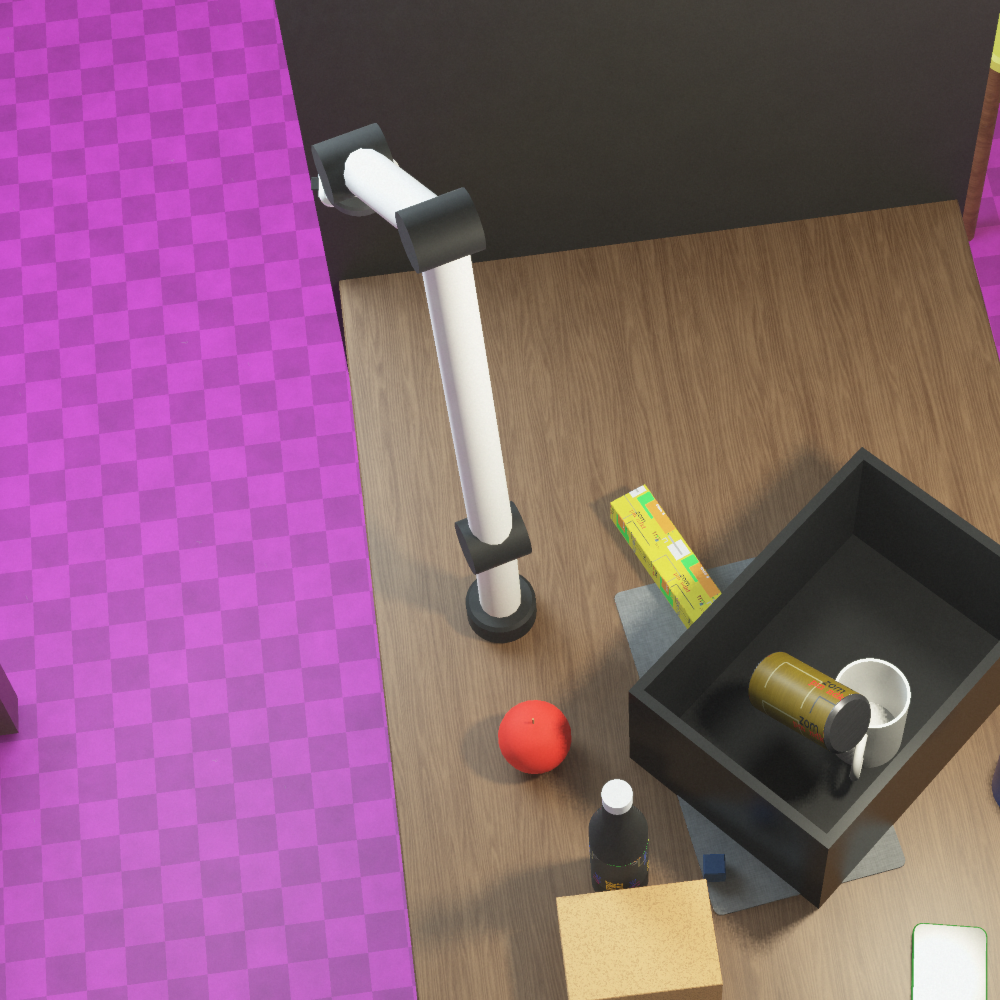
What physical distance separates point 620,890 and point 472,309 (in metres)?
0.640

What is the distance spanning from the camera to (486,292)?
3.026 meters

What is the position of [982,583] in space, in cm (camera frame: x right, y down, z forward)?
(51.5, 8.9, 269.7)

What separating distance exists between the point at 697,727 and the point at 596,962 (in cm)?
31.5

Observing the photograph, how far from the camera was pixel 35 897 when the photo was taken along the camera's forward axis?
3.584 m

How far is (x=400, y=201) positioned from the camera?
2279 millimetres

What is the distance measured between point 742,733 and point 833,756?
0.329ft

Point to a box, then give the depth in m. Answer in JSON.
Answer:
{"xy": [664, 554], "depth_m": 2.795}

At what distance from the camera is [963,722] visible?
2631mm

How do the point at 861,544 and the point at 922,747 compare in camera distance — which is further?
the point at 861,544

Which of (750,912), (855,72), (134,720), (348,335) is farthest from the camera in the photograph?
(134,720)

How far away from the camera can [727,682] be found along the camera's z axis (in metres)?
2.757

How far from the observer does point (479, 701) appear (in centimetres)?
276.5

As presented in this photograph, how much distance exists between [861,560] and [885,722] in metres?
0.200

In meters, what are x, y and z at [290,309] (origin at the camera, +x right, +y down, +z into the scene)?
(-0.336, -0.305, 4.050)

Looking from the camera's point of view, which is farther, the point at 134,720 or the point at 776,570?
the point at 134,720

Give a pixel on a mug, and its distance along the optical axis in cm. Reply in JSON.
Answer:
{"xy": [885, 712], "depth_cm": 272.5}

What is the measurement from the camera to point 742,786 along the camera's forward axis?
8.303ft

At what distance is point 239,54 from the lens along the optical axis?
4311mm
